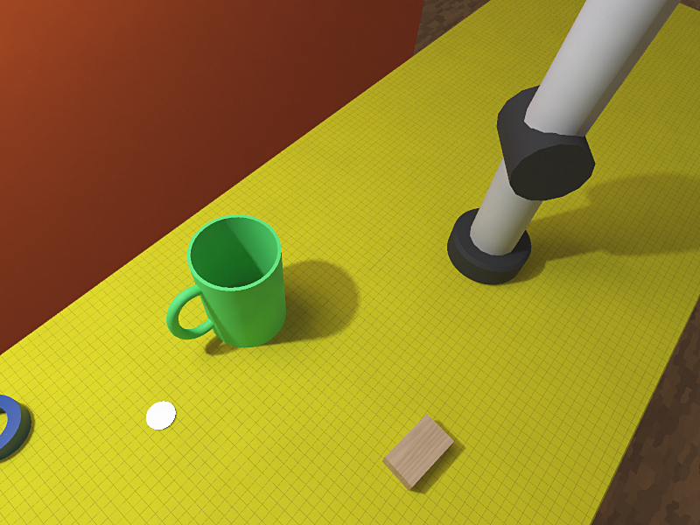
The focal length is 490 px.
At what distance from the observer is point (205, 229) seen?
0.427 meters

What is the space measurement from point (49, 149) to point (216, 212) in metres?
0.323

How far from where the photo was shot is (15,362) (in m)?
0.463

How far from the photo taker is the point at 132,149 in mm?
826

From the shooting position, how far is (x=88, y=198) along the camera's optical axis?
0.813 m

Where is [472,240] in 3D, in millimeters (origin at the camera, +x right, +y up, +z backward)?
(136, 25, -538)

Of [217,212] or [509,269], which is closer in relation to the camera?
[509,269]

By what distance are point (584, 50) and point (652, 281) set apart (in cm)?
34.5

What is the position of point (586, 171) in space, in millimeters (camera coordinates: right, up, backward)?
(197, 76, -406)

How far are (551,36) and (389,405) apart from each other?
0.718 metres

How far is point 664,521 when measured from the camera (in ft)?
3.743

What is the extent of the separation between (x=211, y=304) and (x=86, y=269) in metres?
0.606

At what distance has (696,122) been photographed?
73.9cm

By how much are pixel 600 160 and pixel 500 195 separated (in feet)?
0.995

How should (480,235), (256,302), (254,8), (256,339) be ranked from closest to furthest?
(256,302)
(256,339)
(480,235)
(254,8)

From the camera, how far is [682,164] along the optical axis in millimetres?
684

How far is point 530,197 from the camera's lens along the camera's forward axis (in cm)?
43.4

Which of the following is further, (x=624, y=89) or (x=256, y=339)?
(x=624, y=89)

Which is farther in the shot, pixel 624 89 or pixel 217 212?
pixel 624 89

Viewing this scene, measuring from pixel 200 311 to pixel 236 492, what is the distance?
181mm

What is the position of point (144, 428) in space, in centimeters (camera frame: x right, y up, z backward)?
(-18.5, -14.9, -43.9)

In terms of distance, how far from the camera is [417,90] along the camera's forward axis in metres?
0.733

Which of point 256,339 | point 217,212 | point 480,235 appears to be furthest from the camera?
point 217,212
